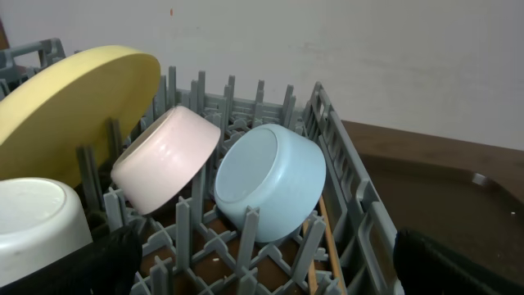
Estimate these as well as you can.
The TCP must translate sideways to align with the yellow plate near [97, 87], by 11.8 centimeters to the left.
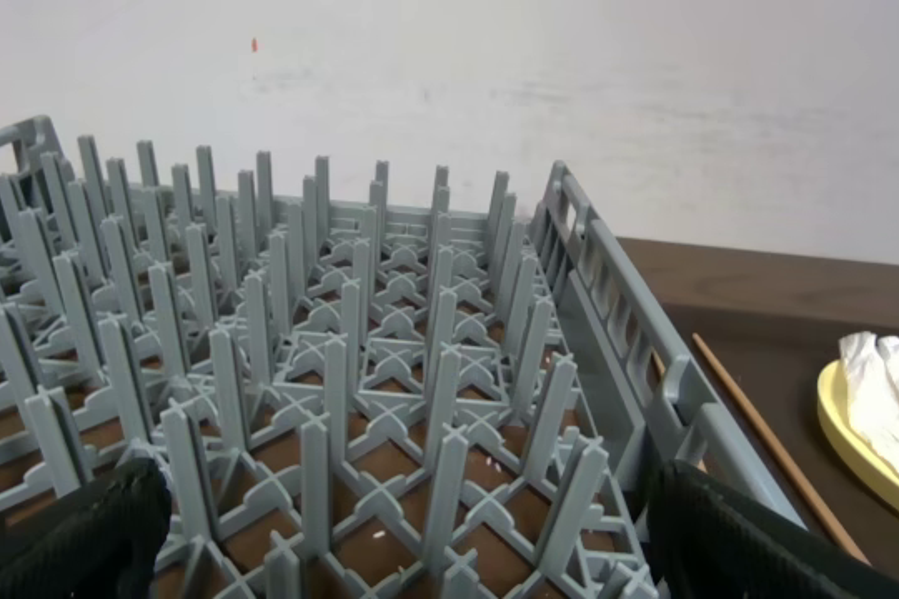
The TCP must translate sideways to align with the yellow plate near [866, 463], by 27.0 centimeters to the right.
